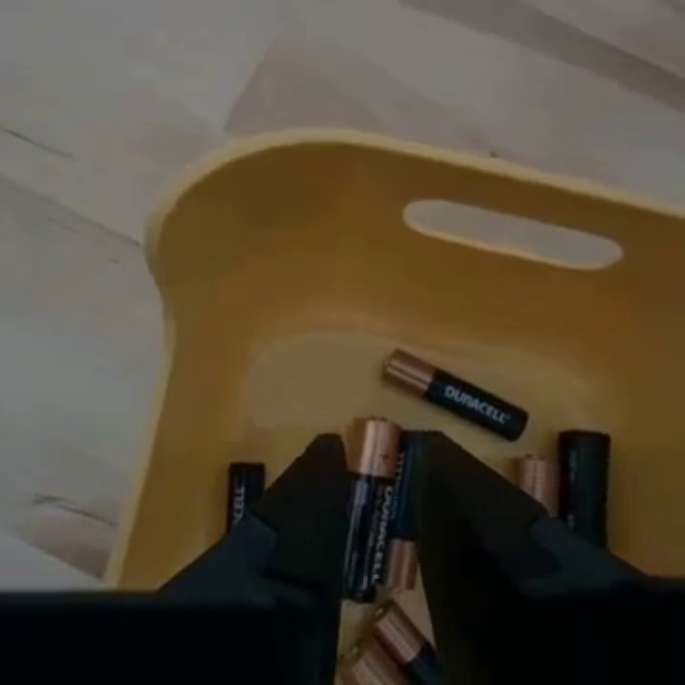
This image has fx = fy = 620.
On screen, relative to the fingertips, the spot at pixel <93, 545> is lower.
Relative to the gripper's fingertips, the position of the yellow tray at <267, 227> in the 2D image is higher.
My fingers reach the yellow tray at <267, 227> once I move 0.021 m left, 0.031 m up and 0.047 m forward.
